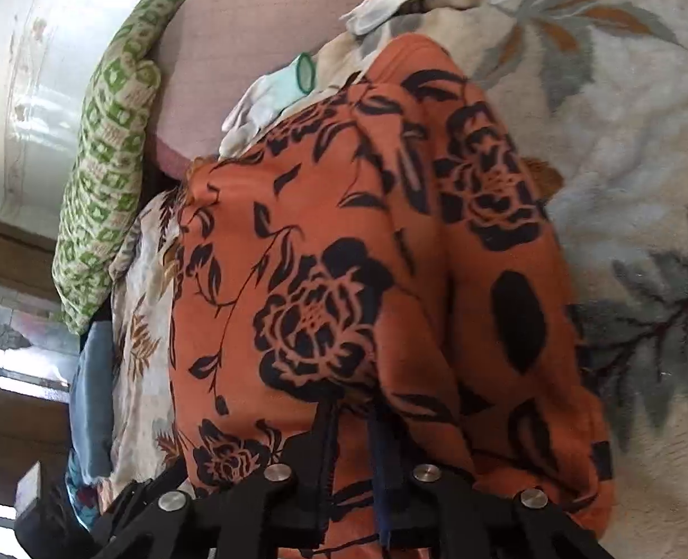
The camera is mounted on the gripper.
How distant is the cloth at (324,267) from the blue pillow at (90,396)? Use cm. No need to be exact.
About 66 cm.
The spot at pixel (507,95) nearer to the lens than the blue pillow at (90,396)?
Yes.
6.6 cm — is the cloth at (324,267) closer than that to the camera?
No.
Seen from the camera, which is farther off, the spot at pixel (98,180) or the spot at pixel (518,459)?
The spot at pixel (98,180).
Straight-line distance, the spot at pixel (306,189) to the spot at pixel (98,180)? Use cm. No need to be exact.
About 49 cm.
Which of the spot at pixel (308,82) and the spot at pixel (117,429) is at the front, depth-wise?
The spot at pixel (308,82).
